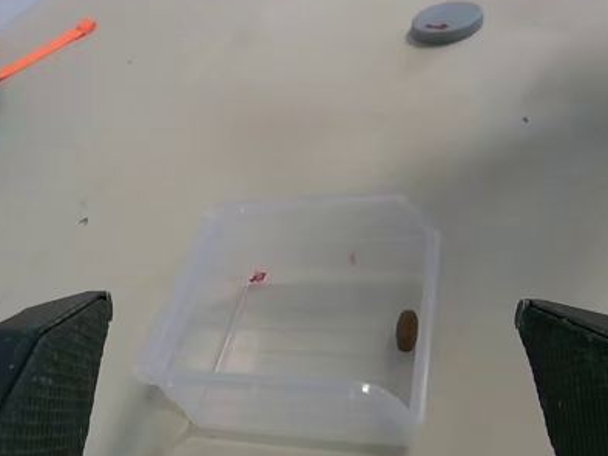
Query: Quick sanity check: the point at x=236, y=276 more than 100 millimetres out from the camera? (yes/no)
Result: yes
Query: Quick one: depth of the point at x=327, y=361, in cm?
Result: around 25.2 centimetres
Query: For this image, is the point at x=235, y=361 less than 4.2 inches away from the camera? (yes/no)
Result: no
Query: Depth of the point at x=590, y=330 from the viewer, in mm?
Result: around 83 millimetres
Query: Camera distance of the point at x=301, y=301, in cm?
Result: around 28.4 centimetres
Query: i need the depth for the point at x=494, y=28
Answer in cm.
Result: around 45.1 centimetres
